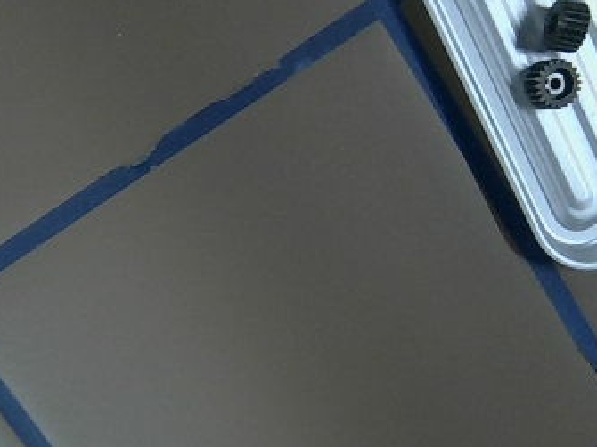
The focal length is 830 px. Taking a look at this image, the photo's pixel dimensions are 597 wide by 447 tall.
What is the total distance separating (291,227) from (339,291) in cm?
3.8

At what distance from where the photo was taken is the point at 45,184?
1.189ft

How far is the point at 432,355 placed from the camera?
39.3cm

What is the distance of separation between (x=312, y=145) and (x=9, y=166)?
134mm

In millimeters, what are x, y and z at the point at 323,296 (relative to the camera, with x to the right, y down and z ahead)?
(11, 34, 383)

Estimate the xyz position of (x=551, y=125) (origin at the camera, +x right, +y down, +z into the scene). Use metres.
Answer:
(0.114, -0.044, 0.379)

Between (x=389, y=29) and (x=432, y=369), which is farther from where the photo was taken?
(x=432, y=369)

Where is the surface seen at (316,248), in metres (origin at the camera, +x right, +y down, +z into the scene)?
(0.008, 0.011, 0.379)

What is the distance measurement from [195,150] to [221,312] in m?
0.075

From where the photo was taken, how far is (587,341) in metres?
0.400

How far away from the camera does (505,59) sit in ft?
1.224

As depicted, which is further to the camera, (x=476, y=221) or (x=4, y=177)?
(x=476, y=221)

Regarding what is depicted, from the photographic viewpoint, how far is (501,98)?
1.231 feet

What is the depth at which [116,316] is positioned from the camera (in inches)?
14.78

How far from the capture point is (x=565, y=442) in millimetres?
407

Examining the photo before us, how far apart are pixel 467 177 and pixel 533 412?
11.9 cm

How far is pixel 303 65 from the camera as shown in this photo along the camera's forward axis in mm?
365

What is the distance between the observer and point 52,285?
14.57 inches

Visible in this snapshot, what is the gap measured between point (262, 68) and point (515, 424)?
0.208m
